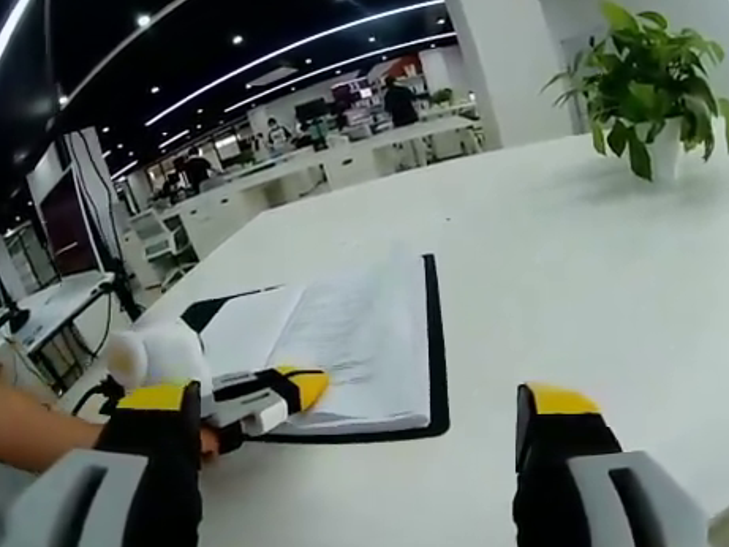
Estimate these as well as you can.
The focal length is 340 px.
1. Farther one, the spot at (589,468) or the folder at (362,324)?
I'd go with the folder at (362,324).
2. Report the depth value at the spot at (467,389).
About 26.7cm.
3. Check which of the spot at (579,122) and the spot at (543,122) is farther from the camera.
I'd go with the spot at (579,122).
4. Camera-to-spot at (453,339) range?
About 33.0cm from the camera.
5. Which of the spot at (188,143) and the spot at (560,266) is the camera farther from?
The farther one is the spot at (188,143).
